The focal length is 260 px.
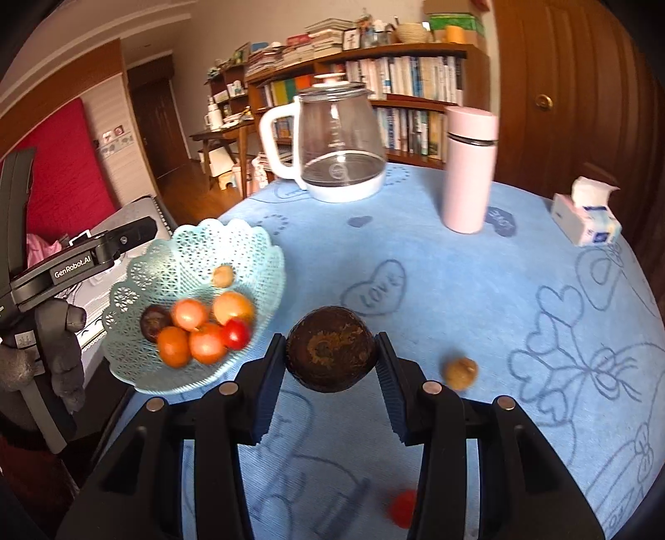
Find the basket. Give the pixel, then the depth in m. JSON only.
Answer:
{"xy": [233, 226], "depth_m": 0.284}

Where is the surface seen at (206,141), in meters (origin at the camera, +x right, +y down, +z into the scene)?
(-1.449, -1.546, 2.436)

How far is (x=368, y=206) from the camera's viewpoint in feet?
1.221

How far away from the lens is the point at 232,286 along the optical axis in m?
0.280

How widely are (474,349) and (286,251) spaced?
0.238m

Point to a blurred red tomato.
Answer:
(402, 506)

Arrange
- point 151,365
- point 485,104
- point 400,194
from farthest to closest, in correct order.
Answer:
point 485,104
point 400,194
point 151,365

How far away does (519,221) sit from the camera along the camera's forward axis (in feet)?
1.015

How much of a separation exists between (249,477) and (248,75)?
2.120m

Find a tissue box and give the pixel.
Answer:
(585, 215)

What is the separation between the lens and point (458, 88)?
0.698 m

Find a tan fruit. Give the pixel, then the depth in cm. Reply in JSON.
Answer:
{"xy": [459, 372], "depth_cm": 16.3}

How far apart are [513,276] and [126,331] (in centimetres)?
43.6

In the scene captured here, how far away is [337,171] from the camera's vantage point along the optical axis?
0.359m

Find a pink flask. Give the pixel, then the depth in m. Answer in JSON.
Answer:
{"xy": [469, 166], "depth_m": 0.246}

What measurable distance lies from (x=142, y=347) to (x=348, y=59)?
136.9cm

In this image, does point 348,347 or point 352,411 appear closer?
point 348,347

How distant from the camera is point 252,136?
1927 millimetres

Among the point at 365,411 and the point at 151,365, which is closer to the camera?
the point at 365,411

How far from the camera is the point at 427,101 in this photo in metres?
0.810

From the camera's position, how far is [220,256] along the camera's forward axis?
29.3 cm

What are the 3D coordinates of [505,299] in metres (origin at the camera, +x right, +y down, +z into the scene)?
(0.182, 0.027, 0.220)

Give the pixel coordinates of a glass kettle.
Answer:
[336,145]
